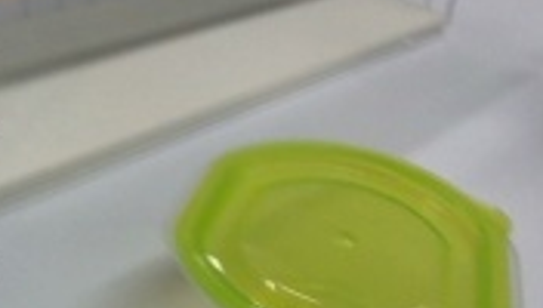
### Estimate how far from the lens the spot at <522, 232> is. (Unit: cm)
34.1

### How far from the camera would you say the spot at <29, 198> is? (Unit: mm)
306

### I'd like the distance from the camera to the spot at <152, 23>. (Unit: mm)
452

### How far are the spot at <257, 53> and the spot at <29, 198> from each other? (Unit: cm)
18.7

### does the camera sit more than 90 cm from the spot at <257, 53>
No.

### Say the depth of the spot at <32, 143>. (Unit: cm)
31.9

